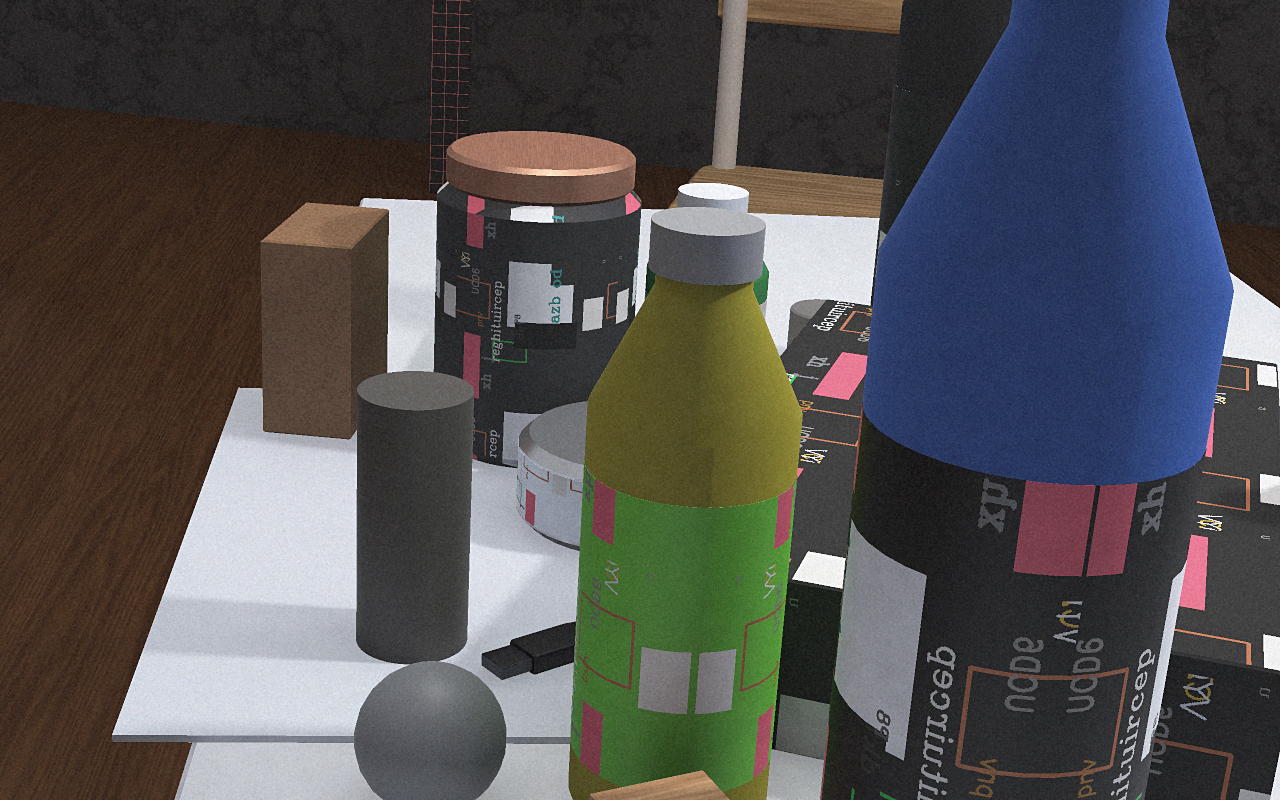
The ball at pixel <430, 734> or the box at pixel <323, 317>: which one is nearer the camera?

The ball

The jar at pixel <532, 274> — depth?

0.712 m

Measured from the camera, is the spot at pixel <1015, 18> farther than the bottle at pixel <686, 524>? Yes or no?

No

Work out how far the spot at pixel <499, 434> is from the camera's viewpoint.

0.737 m

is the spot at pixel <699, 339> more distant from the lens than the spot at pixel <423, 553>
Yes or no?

No

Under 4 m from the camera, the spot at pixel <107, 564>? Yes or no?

Yes

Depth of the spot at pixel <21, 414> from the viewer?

2.491 m

